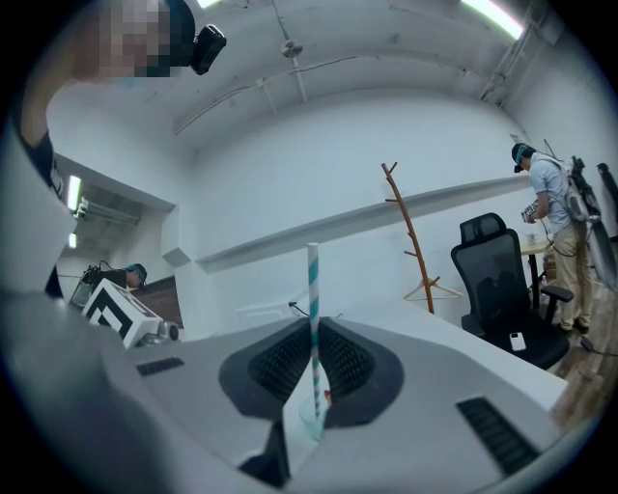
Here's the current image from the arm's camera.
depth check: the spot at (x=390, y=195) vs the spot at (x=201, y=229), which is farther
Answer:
The spot at (x=201, y=229).
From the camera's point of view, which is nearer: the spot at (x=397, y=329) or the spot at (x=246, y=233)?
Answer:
The spot at (x=397, y=329).
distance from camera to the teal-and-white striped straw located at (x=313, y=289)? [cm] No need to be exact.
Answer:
10 centimetres.
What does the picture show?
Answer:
It shows a fisheye view over a gripper with a striped straw between its fingers, in a white room with people, a coat stand and an office chair.
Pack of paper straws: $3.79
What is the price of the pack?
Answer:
The pack costs $3.79.
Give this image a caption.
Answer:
A striped straw between gripper fingers in a white room.
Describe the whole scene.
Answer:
A gripper's dark, textured fingers are in the foreground, with a teal-and-white striped straw standing upright between them. Behind is a white-walled room with a wooden coat stand, a black mesh office chair and a white table. A few people wearing headgear are around the room, one of them standing on the right with a backpack.
